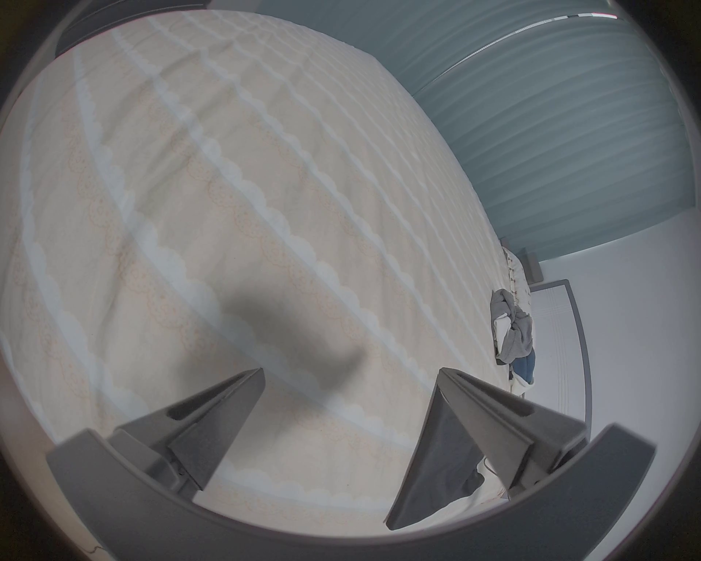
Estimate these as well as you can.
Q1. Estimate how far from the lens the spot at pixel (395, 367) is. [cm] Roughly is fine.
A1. 18 centimeters

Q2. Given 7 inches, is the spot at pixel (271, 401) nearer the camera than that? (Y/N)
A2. Y

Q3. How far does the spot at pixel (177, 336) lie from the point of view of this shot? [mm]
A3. 79 millimeters

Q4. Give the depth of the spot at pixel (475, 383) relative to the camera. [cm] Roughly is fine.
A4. 7 centimeters

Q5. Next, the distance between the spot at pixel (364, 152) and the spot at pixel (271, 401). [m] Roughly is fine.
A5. 0.30 meters

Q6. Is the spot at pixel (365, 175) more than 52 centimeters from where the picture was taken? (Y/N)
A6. N

